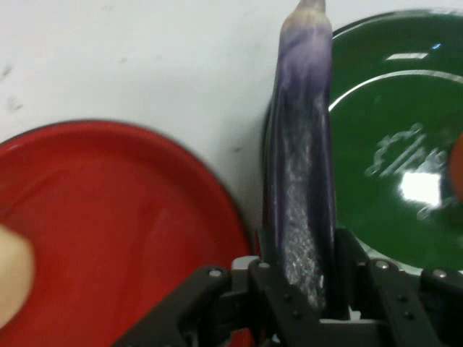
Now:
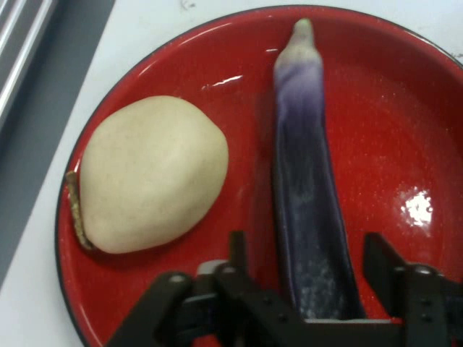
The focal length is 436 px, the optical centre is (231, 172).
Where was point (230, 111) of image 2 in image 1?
[46, 212]
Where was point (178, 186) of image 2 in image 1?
out of view
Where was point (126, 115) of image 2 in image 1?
out of view
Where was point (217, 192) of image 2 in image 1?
[17, 299]
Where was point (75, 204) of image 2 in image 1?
out of view
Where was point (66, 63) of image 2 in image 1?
out of view
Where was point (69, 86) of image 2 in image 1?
out of view
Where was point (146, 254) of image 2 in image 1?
out of view
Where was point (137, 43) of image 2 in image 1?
out of view
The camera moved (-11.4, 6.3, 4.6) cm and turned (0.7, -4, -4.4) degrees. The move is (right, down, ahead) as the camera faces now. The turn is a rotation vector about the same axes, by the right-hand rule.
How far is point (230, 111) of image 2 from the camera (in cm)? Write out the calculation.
In image 1: (46, 212)
Lens distortion: small
Corrected for the turn = (46, 212) rotated by (-0.7, 4, 4.4) degrees = (78, 203)
Shift in x = 78 - 230 = -152 px
Pixels from centre = 78 - 231 = -153 px
Depth = (focal length * move right - pixels from centre * move ahead) / shift = (436 * (-11.4) - (-153) * 4.6) / (-152) = (-4970.4 - (-703.8)) / (-152) = -4266.6 / (-152) = 28.1 cm
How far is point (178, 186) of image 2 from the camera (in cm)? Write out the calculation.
In image 1: out of view, so can't triangulate
Estimated depth: about 21.1 cm
